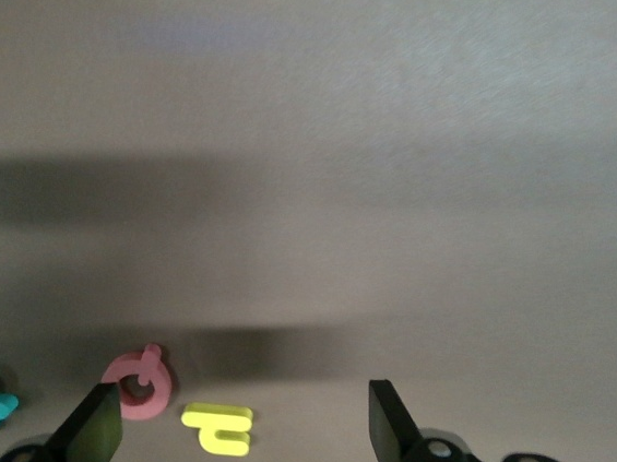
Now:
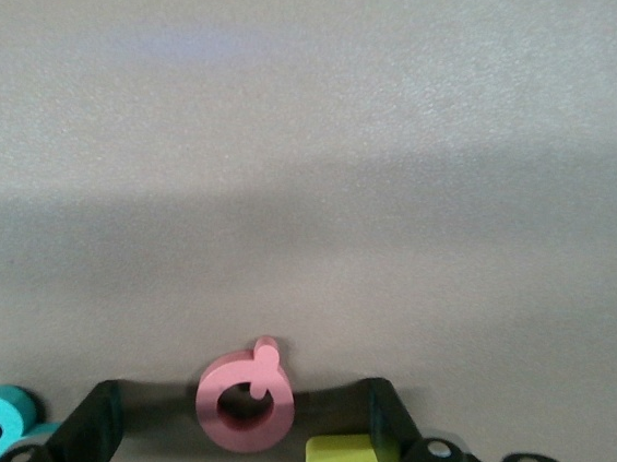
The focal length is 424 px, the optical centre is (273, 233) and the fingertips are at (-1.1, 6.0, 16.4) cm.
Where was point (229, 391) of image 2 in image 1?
[124, 379]
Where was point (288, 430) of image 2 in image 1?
[166, 405]
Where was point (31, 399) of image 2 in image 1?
out of view
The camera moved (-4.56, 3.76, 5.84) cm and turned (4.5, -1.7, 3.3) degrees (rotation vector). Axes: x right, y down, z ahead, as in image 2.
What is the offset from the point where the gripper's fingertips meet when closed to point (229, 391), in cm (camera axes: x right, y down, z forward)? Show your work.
Same point in image 1: (124, 379)
Lens distortion: small
Corrected for the turn = (124, 379) rotated by (-4.5, 1.7, -3.3) degrees = (143, 424)
Disparity in x = 143 − 229 = -86 px
Pixels from centre = 143 − 273 = -130 px
Depth = (focal length × move right − pixels from centre × move ahead) / disparity = (424 × (-4.56) − (-130) × 5.84) / (-86) = (-1933.44 − (-759.2)) / (-86) = -1174.24 / (-86) = 13.7 cm
Right of the camera = (x − centre x) × depth / focal length = (229 − 273) × 13.7 / 424 = -1.4 cm
Down from the camera = (y − centre y) × depth / focal length = (391 − 233) × 13.7 / 424 = 5.1 cm
From the fingertips = (right, down, depth) − fingertips = (-1.4, 5.1, 13.7) − (-1.1, 6.0, 16.4) = (-0.3, -0.9, -2.7) cm
Between the fingers? maybe
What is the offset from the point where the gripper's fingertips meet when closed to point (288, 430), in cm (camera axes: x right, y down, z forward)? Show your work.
Same point in image 1: (166, 405)
Lens distortion: small
Corrected for the turn = (166, 405) rotated by (-4.5, 1.7, -3.3) degrees = (187, 450)
Disparity in x = 187 − 288 = -101 px
Pixels from centre = 187 − 273 = -86 px
Depth = (focal length × move right − pixels from centre × move ahead) / disparity = (424 × (-4.56) − (-86) × 5.84) / (-101) = (-1933.44 − (-502.24)) / (-101) = -1431.2 / (-101) = 14.2 cm
Right of the camera = (x − centre x) × depth / focal length = (288 − 273) × 14.2 / 424 = 0.5 cm
Down from the camera = (y − centre y) × depth / focal length = (430 − 233) × 14.2 / 424 = 6.6 cm
From the fingertips = (right, down, depth) − fingertips = (0.5, 6.6, 14.2) − (-1.1, 6.0, 16.4) = (1.6, 0.6, -2.2) cm
Between the fingers? yes
